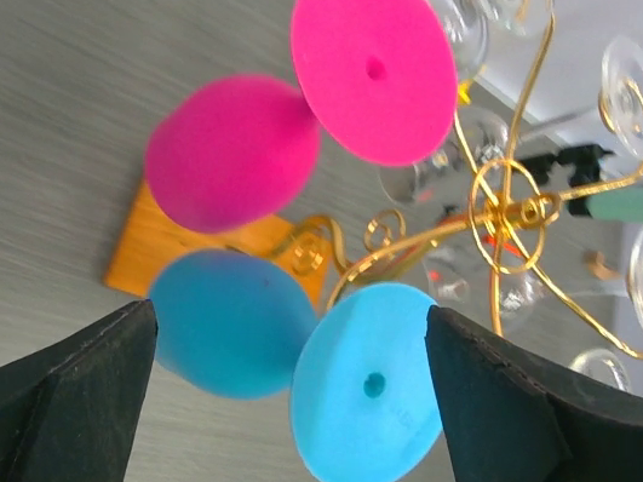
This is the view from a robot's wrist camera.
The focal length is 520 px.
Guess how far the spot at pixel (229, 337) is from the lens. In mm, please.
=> 256 mm
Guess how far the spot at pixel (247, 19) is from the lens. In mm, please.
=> 555 mm
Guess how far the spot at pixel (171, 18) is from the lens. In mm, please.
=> 504 mm
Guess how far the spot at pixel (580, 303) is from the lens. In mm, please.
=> 895 mm
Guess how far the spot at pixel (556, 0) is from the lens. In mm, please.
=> 636 mm
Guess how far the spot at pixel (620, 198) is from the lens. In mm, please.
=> 523 mm
